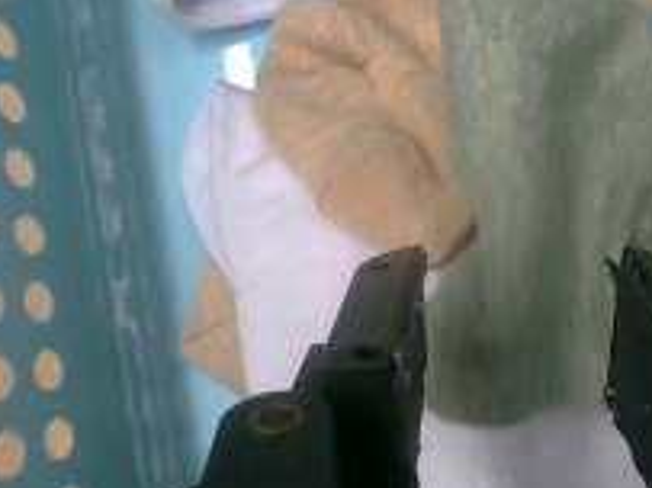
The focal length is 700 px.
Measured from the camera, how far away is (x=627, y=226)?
0.121 meters

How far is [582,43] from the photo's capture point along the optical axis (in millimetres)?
115

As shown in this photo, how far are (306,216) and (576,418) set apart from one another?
7.1 centimetres

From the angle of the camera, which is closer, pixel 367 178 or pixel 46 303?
pixel 367 178

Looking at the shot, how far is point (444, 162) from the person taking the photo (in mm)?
143

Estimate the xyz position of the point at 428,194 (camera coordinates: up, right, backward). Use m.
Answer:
(0.010, 0.021, -0.139)

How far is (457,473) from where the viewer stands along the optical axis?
0.451 ft

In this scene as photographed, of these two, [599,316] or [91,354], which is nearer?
[599,316]

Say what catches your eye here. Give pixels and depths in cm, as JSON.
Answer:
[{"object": "tan sock", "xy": [335, 97], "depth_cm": 15.7}, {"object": "green sock", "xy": [592, 165], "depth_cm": 12.0}]

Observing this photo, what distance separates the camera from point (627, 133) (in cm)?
12.0

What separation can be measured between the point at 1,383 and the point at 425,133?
0.098m

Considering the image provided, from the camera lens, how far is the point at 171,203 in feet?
0.593

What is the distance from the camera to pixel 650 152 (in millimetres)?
118

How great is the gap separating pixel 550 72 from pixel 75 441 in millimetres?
127

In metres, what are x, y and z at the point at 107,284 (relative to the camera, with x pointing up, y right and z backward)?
(-0.010, -0.051, -0.180)

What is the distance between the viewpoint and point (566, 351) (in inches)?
4.58

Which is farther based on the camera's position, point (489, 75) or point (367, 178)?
point (367, 178)

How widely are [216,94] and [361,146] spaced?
4.4 cm
